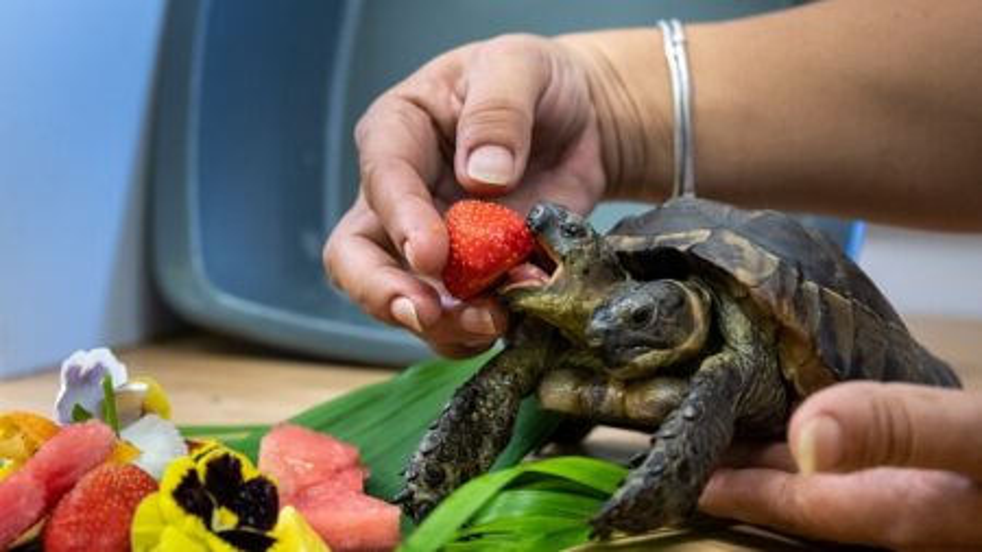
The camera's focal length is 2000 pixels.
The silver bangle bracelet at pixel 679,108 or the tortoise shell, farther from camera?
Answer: The silver bangle bracelet is more distant.
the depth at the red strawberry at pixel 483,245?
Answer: It's 58.3 cm away.
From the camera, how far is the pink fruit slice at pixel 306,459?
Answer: 63.1 cm, roughly.
